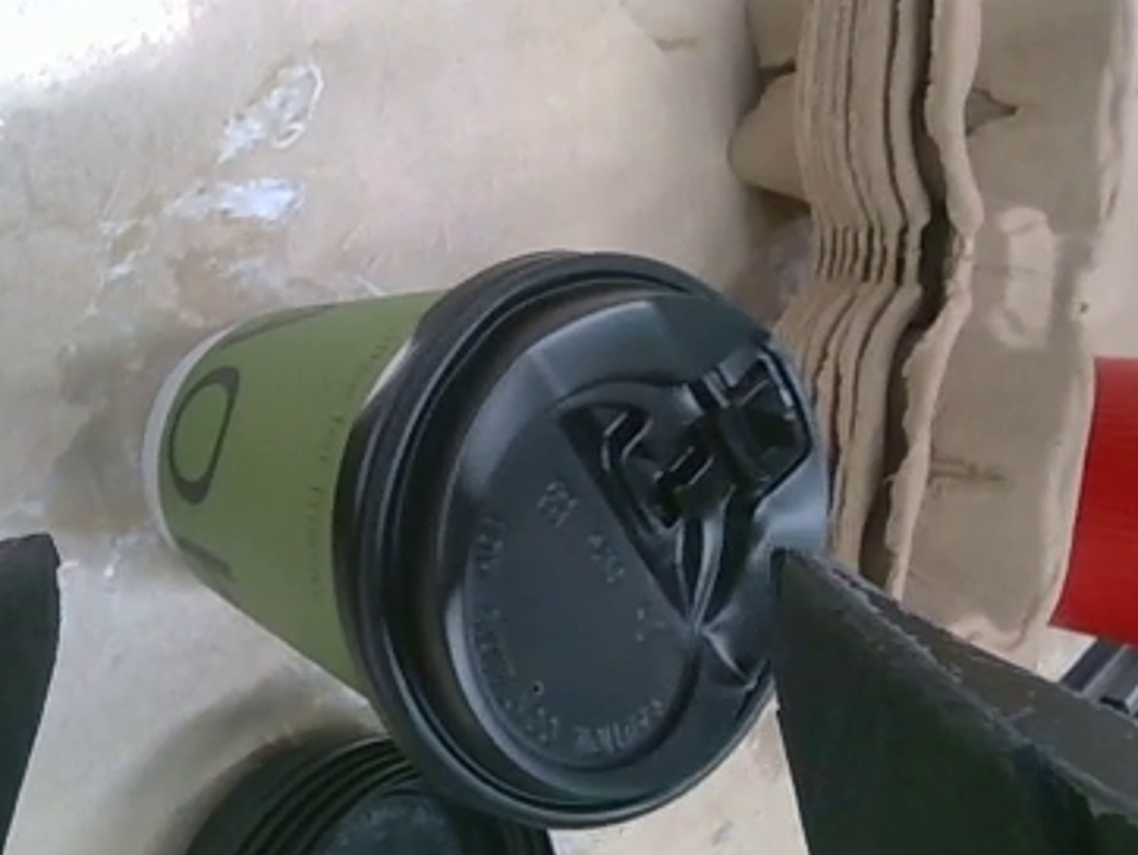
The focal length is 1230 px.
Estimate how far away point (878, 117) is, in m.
0.304
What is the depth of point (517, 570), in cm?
17.2
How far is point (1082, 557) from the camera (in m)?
0.423
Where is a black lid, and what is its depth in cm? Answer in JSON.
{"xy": [605, 466], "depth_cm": 18.1}
